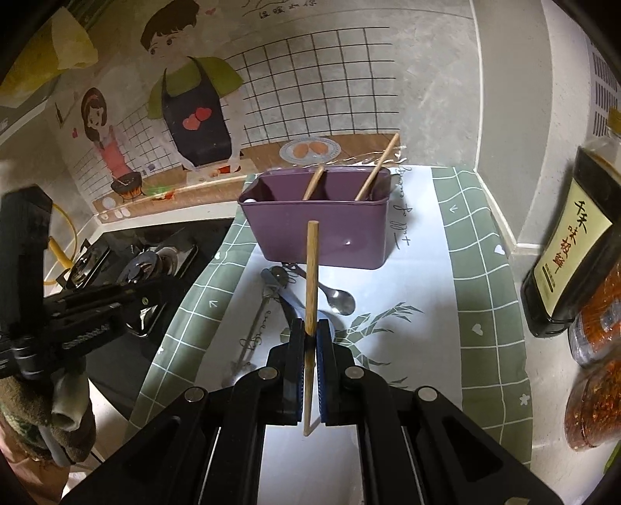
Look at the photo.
1. Estimate the camera's range to the spot at pixel (463, 326).
22.7 centimetres.
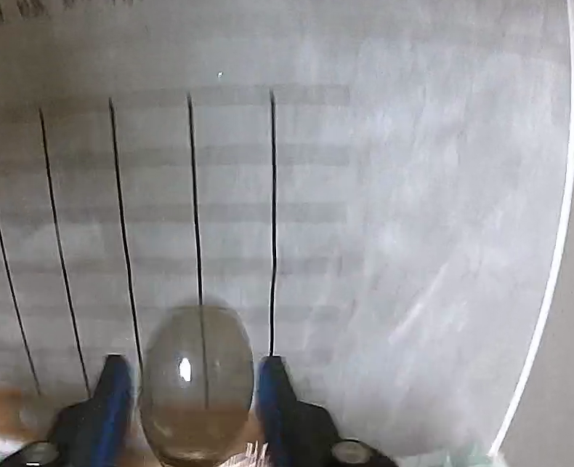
2. Estimate the camera's range to the spot at pixel (383, 293).
25.8 centimetres.
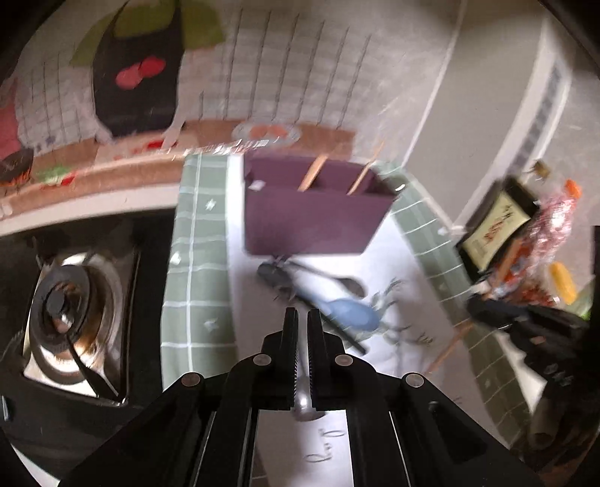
3. Estimate the camera's range to the spot at pixel (421, 247).
37.7 centimetres.
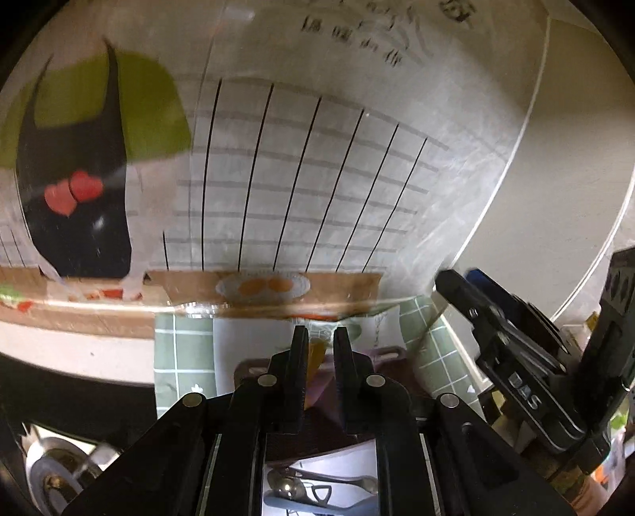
4. Estimate the camera's range to the spot at pixel (253, 428).
5.3 centimetres.
